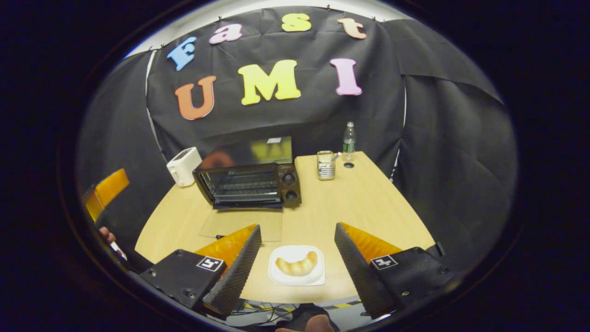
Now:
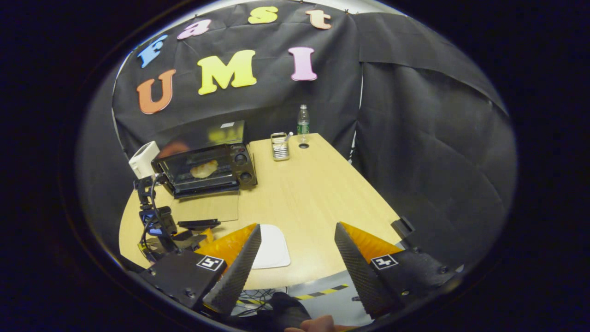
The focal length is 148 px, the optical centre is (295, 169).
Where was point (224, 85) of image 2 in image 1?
[267, 97]
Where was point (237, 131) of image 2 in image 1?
[283, 147]
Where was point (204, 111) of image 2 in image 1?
[249, 122]
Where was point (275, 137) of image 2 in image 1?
[321, 155]
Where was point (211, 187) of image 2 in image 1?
[253, 202]
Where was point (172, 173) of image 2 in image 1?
[214, 184]
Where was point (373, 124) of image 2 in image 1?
[416, 142]
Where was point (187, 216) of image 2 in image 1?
[224, 228]
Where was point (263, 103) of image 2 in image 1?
[309, 117]
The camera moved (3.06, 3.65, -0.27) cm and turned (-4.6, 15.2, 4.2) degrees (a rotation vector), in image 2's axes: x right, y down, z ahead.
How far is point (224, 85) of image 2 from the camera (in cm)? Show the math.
Same point in image 1: (267, 97)
Lens distortion: too large to triangulate
Estimated depth: about 63.4 cm
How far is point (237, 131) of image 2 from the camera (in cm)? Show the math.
Same point in image 1: (283, 147)
Lens distortion: too large to triangulate
Estimated depth: about 44.9 cm
